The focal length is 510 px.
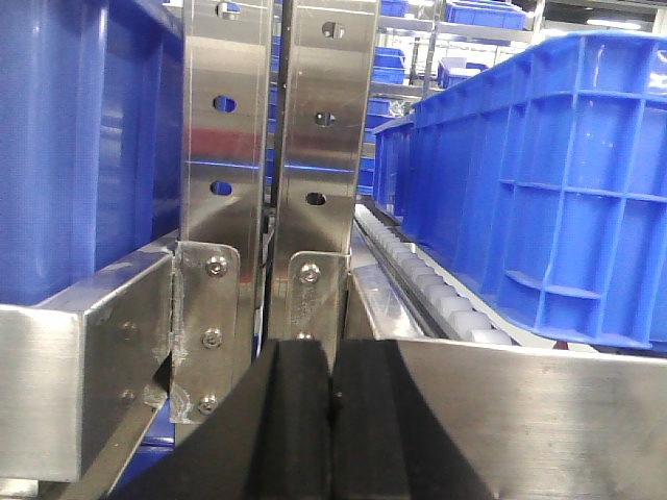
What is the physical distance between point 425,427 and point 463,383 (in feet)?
0.454

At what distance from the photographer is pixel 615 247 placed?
0.270m

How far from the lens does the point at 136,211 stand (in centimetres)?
34.9

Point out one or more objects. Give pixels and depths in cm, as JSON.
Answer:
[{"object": "brushed steel rail", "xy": [500, 418], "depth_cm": 21.0}, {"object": "blue crate", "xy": [542, 177], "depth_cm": 27.5}]

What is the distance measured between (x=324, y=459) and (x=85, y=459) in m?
0.168

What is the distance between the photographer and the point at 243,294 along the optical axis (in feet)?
1.022

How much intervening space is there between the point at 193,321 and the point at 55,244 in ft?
0.319

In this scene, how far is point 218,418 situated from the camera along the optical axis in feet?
0.270

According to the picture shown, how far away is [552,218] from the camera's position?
0.272m

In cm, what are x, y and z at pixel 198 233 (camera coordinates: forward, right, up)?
(30.0, -7.2, -0.4)

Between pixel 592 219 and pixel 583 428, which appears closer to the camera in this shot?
pixel 583 428

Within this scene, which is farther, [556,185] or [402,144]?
[402,144]

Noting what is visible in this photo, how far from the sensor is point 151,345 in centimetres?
29.4

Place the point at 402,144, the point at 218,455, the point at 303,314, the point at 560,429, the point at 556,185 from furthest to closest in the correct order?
the point at 402,144 → the point at 303,314 → the point at 556,185 → the point at 560,429 → the point at 218,455

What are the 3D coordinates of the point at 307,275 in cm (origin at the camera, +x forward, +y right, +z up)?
(32.9, -0.8, -3.1)

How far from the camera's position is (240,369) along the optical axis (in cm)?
31.7

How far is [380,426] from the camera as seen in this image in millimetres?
79

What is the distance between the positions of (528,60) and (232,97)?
0.163 m
